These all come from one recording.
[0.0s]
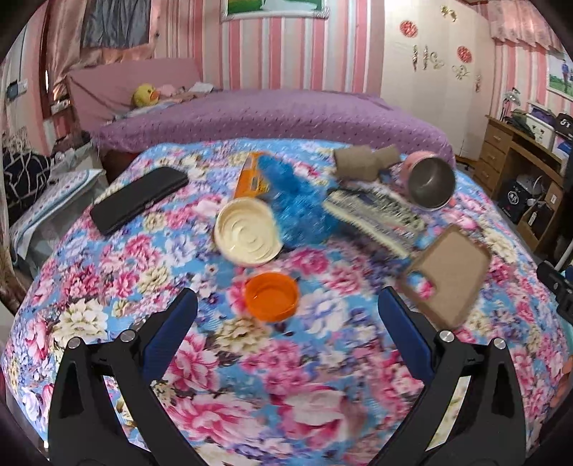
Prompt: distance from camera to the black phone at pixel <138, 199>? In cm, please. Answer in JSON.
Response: {"answer_cm": 24.4}

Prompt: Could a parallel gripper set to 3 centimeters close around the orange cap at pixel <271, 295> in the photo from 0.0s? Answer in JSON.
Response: {"answer": false}

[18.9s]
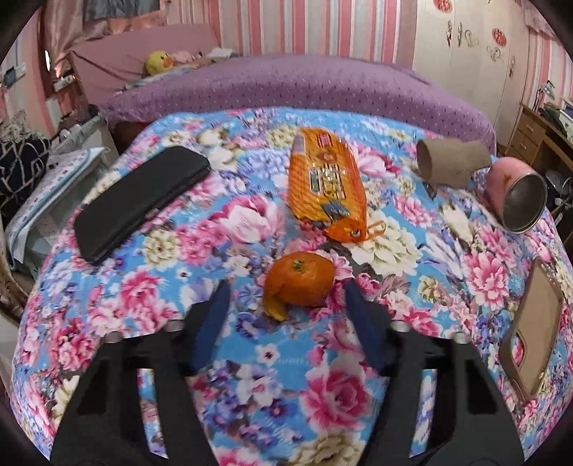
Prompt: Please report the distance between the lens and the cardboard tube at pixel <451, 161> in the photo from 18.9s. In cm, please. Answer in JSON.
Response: {"answer_cm": 16.6}

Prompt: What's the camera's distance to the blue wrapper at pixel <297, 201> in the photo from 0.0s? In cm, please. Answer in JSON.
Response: {"answer_cm": 19.4}

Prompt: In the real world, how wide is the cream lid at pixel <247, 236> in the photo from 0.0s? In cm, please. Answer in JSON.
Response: {"answer_cm": 5.5}

